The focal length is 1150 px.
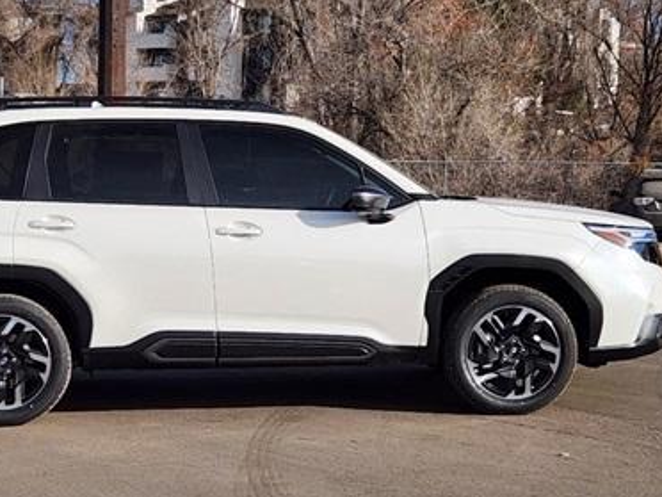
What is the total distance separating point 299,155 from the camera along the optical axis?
727 cm

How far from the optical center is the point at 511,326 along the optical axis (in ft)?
24.2

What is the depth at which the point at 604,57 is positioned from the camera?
38.2 meters

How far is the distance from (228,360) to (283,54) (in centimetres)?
2745

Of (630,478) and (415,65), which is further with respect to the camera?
(415,65)

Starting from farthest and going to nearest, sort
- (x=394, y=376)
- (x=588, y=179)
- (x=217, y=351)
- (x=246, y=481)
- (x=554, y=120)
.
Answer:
1. (x=554, y=120)
2. (x=588, y=179)
3. (x=394, y=376)
4. (x=217, y=351)
5. (x=246, y=481)

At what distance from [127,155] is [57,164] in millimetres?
436

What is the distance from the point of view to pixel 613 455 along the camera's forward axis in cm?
660

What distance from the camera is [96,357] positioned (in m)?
7.01

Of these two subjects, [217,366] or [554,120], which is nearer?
[217,366]

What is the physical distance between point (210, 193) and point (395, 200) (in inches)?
45.8

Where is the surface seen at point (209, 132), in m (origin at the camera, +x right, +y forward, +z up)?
(-0.78, 7.28, 0.74)

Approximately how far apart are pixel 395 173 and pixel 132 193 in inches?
66.1

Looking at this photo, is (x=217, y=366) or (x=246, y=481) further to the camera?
(x=217, y=366)

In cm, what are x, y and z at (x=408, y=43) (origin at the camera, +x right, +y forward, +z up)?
(195, 2925, 518)

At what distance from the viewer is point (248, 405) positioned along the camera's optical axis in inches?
305

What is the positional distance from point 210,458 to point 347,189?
1.93 metres

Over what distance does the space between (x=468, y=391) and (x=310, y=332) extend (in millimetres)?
1098

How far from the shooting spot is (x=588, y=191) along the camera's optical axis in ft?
89.2

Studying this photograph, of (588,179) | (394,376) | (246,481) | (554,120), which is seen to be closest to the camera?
(246,481)

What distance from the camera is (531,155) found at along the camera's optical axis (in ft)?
95.0

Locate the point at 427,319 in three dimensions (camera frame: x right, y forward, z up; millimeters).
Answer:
(605, 7253, -447)

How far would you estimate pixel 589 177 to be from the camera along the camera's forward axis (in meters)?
27.3
